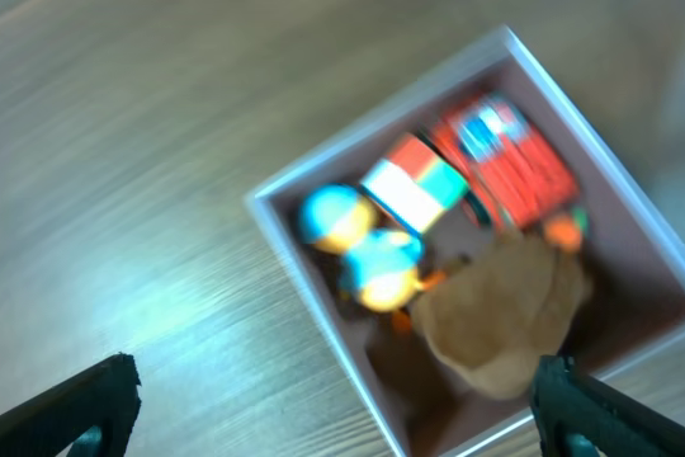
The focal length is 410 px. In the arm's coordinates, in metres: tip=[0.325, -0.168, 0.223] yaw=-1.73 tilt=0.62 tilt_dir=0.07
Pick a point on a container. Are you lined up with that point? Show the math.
Container: at (658, 298)
Where the gripper would land, going straight down: (383, 314)
Offset right in the image: about 0.176 m
Offset up in the image: about 0.015 m
Image right, in the arm's axes = (cos(yaw), sin(yaw)) = (cos(-1.73), sin(-1.73)) = (-0.159, -0.987)
Image up, in the arm's axes = (-sin(yaw), cos(yaw)) = (0.987, -0.159)
Move = offset right * image right + offset up * image up = 0.176 * (-0.159, -0.987) + 0.015 * (0.987, -0.159) = (-0.013, -0.176) m
New position = tip + move = (0.325, -0.168) + (-0.013, -0.176) = (0.312, -0.344) m
Distance to move = sqrt((-0.013)^2 + (-0.176)^2) = 0.176 m
Lined up (within 0.02 m)? 0.176 >= 0.02, so no
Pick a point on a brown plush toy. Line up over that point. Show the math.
Brown plush toy: at (492, 317)
Where the gripper would land, going straight down: (383, 314)
Offset right in the image: about 0.069 m
Offset up in the image: about 0.003 m
Image right, in the arm's axes = (cos(yaw), sin(yaw)) = (cos(-1.73), sin(-1.73)) = (-0.159, -0.987)
Image up, in the arm's axes = (-sin(yaw), cos(yaw)) = (0.987, -0.159)
Move = offset right * image right + offset up * image up = 0.069 * (-0.159, -0.987) + 0.003 * (0.987, -0.159) = (-0.008, -0.069) m
New position = tip + move = (0.325, -0.168) + (-0.008, -0.069) = (0.317, -0.237) m
Distance to move = sqrt((-0.008)^2 + (-0.069)^2) = 0.069 m
Lined up already (within 0.02 m)? 0.069 >= 0.02, so no
